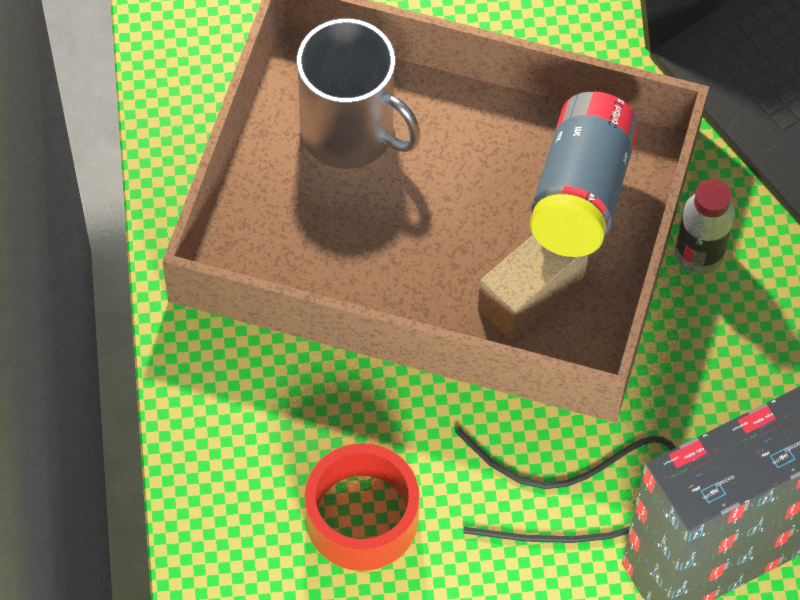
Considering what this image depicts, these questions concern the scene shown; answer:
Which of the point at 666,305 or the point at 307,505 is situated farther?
the point at 666,305

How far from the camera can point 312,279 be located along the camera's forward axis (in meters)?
2.29

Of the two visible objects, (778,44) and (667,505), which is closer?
(667,505)

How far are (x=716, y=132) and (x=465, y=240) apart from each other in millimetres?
253

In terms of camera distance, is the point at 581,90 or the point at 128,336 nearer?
the point at 581,90

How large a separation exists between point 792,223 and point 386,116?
370 mm

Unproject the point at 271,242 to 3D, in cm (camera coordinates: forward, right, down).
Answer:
(230.2, -11.2, -5.0)

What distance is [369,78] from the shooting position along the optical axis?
7.682 ft

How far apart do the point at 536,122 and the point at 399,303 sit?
0.22 m

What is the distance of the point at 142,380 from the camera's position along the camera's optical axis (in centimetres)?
224.4

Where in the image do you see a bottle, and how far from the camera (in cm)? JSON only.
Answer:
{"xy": [705, 228], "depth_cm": 222.8}

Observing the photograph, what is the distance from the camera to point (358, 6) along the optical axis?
91.76 inches

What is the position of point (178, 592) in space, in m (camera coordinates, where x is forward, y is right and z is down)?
(2.157, -0.181, 0.239)

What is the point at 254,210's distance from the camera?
2316 mm

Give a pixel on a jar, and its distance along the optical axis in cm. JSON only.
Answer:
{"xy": [583, 174], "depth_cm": 219.7}

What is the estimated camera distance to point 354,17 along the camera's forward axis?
2348mm

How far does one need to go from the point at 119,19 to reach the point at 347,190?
27.6 cm

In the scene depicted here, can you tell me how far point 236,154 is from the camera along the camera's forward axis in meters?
2.34

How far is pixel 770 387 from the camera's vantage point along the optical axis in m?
2.25
